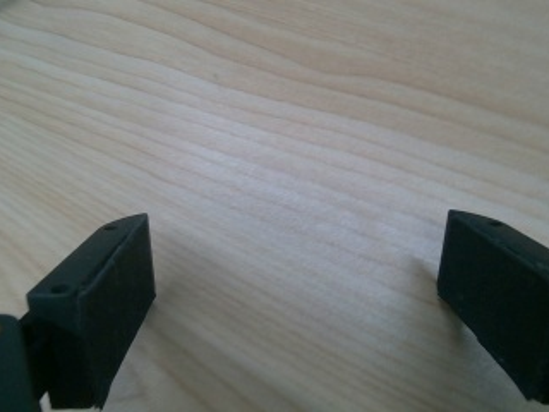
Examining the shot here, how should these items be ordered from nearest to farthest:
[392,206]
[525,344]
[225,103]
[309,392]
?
1. [525,344]
2. [309,392]
3. [392,206]
4. [225,103]

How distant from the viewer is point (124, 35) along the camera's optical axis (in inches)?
6.05

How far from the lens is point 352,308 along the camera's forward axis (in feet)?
0.330

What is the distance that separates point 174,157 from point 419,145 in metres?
0.082

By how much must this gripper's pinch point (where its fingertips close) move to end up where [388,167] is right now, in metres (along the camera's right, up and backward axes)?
(0.031, 0.019, -0.009)

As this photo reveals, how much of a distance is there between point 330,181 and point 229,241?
0.123ft

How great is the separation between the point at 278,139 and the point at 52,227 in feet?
0.252

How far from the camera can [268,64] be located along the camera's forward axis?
0.144 meters

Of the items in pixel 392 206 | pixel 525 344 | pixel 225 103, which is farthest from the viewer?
pixel 225 103

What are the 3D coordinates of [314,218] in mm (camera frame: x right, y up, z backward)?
(12, -4, -113)

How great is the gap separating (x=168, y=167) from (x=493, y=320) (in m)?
0.098

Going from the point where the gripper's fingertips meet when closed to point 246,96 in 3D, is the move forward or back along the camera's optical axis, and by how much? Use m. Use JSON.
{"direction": "forward", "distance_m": 0.024}

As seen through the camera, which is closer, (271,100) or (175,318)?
(175,318)

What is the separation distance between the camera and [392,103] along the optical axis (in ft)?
0.442

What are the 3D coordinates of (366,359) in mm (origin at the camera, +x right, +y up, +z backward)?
(23, -39, -95)

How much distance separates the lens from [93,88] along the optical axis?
5.49 inches

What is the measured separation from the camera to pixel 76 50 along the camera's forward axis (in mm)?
150

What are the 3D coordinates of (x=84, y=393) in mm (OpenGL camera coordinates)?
(-31, -31, -60)

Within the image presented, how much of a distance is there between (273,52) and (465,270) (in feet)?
0.357

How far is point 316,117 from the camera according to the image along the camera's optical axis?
0.432 feet

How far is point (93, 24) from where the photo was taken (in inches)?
6.19

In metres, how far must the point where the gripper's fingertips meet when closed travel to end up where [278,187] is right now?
0.014

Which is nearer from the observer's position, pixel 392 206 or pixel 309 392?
pixel 309 392

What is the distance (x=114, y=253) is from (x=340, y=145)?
83mm

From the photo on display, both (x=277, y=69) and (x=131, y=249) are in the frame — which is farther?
(x=277, y=69)

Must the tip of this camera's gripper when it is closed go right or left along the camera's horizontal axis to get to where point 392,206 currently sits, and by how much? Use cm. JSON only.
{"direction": "right", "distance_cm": 3.0}

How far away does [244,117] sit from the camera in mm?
132
